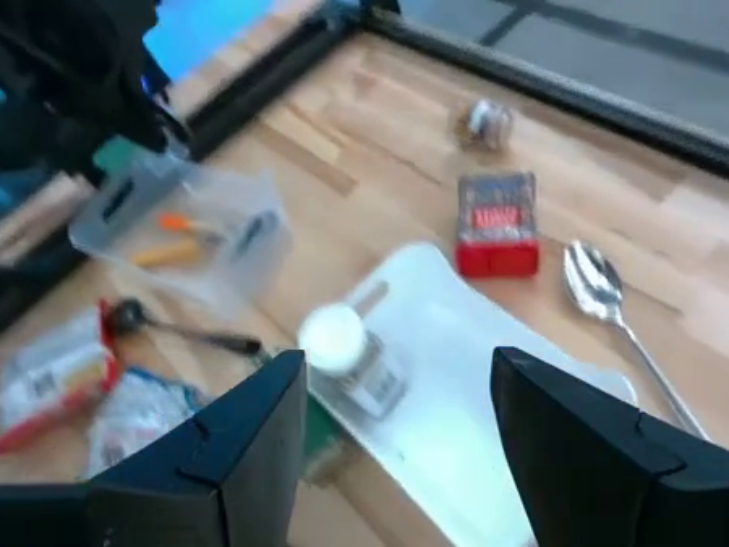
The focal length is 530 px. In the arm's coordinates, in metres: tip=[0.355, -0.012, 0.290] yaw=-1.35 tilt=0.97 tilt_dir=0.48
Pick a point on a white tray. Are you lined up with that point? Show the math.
White tray: pixel (433, 444)
Going straight down, the gripper lands at: (534, 544)
Error right in the image ~ -0.062 m
Error up in the image ~ 0.070 m
Image right, in the arm's axes = (cos(yaw), sin(yaw)) = (cos(-1.35), sin(-1.35)) = (0.219, -0.976)
Image up, in the arm's axes = (-sin(yaw), cos(yaw)) = (0.976, 0.219)
Move = error right * image right + error up * image up = -0.062 * (0.219, -0.976) + 0.070 * (0.976, 0.219) = (0.055, 0.076) m
Target = tip + move = (0.355, -0.012) + (0.055, 0.076) = (0.410, 0.064) m
Length of the move = sqrt(0.055**2 + 0.076**2) = 0.094 m
Lined up (within 0.02 m)? 0.094 >= 0.02, so no
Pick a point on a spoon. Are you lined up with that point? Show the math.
Spoon: pixel (592, 275)
Going straight down, the gripper lands at: (534, 544)
Error right in the image ~ 0.075 m
Error up in the image ~ 0.186 m
Image right, in the arm's axes = (cos(yaw), sin(yaw)) = (cos(-1.35), sin(-1.35)) = (0.219, -0.976)
Image up, in the arm's axes = (-sin(yaw), cos(yaw)) = (0.976, 0.219)
Move = error right * image right + error up * image up = 0.075 * (0.219, -0.976) + 0.186 * (0.976, 0.219) = (0.198, -0.032) m
Target = tip + move = (0.355, -0.012) + (0.198, -0.032) = (0.553, -0.044) m
Length of the move = sqrt(0.198**2 + (-0.032)**2) = 0.201 m
Lined up (within 0.02 m)? 0.201 >= 0.02, so no
